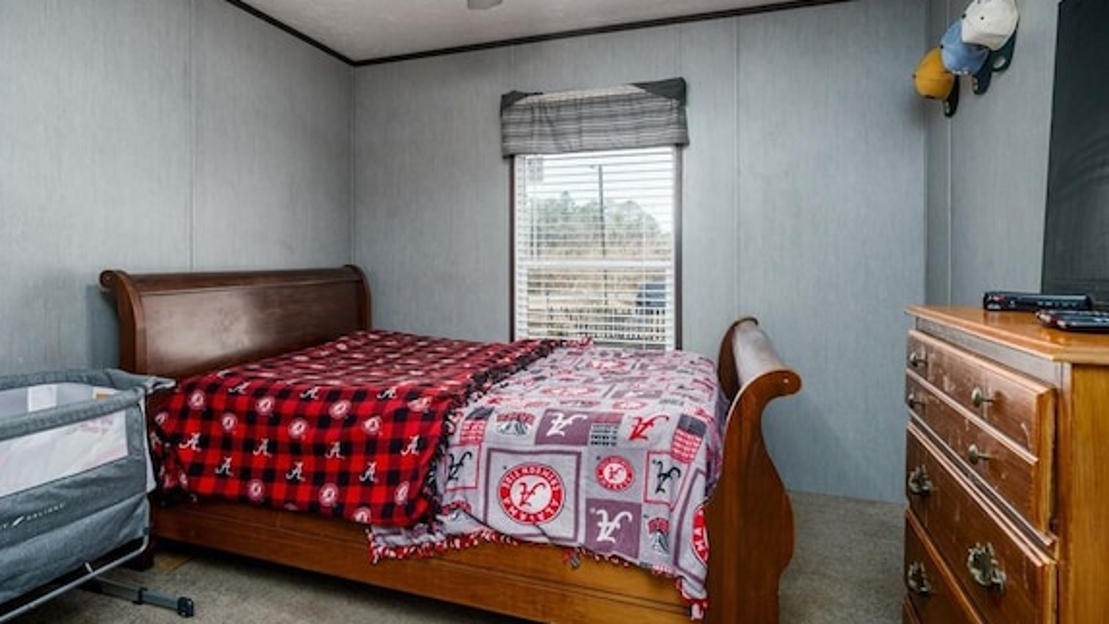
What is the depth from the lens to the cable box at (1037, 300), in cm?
123.3
